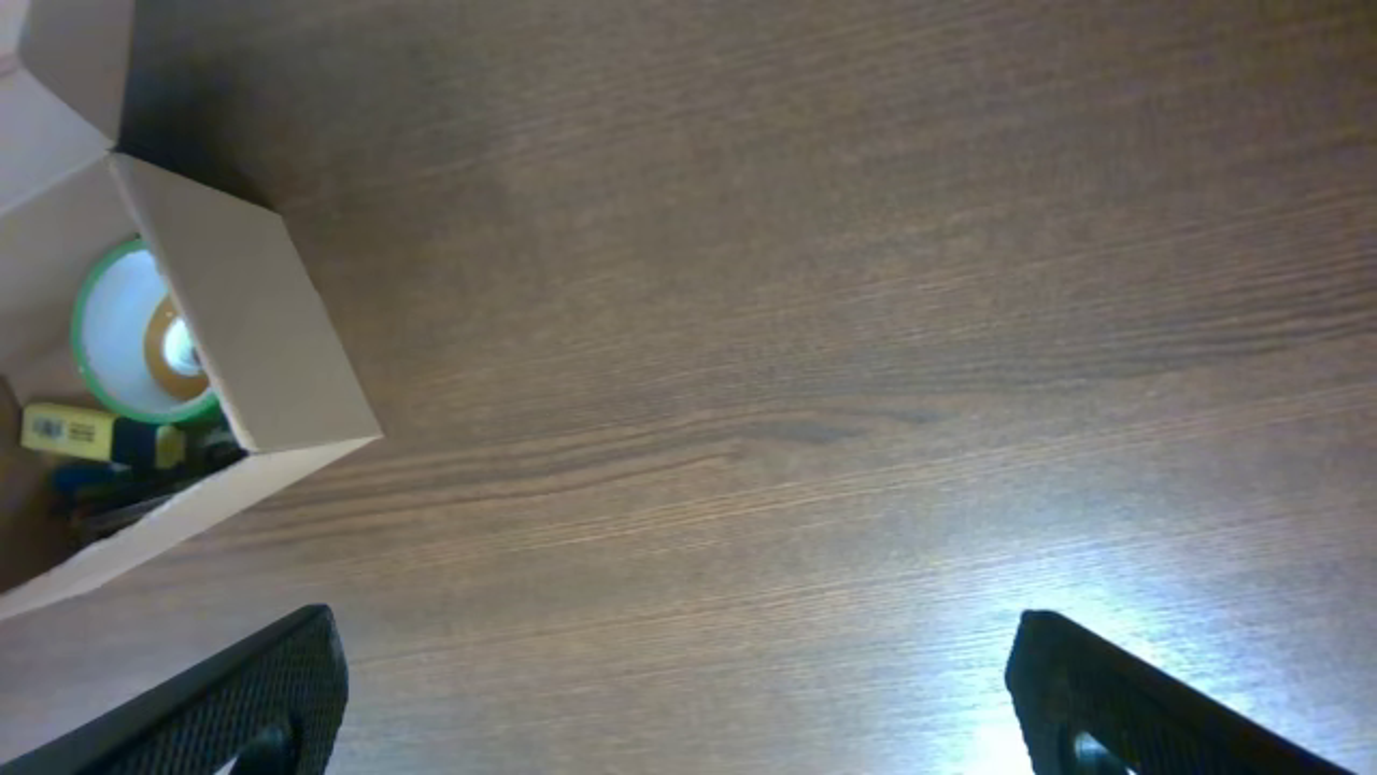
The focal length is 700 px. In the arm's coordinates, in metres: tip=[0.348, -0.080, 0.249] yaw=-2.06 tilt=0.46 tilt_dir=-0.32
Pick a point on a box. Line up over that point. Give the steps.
Box: at (89, 196)
Going straight down, the gripper lands at: (726, 468)
Gap right in the picture ~ -0.276 m
Gap up in the picture ~ 0.120 m
Picture right, in the arm's axes = (cos(yaw), sin(yaw)) = (cos(-2.06), sin(-2.06)) = (-0.470, -0.883)
Picture up, in the arm's axes = (-sin(yaw), cos(yaw)) = (0.883, -0.470)
Move = gap right * picture right + gap up * picture up = -0.276 * (-0.470, -0.883) + 0.120 * (0.883, -0.470) = (0.236, 0.187) m
Target = tip + move = (0.348, -0.080) + (0.236, 0.187) = (0.584, 0.107) m
Length of the move = sqrt(0.236**2 + 0.187**2) = 0.301 m
Lined up already (within 0.02 m)? 0.301 >= 0.02, so no
